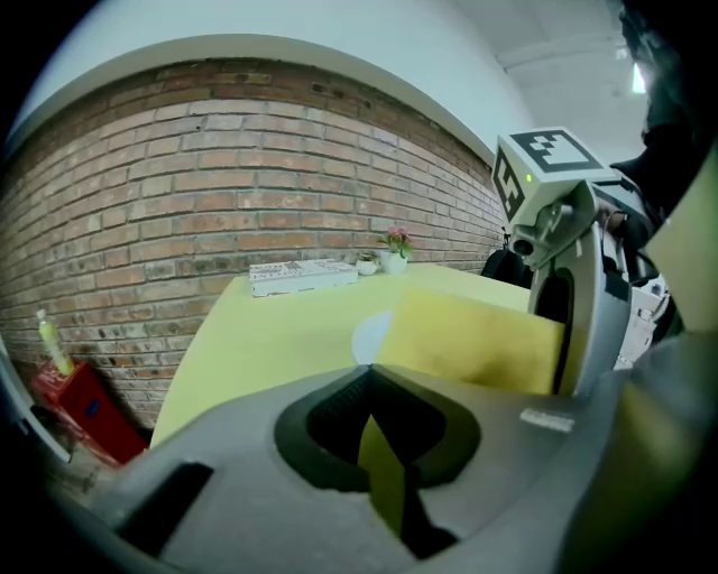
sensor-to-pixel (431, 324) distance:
113 mm.
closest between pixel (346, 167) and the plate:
The plate.
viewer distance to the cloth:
95 mm.
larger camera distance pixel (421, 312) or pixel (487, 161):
Pixel (487, 161).
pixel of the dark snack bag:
Not in view.
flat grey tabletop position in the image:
No flat grey tabletop in view.
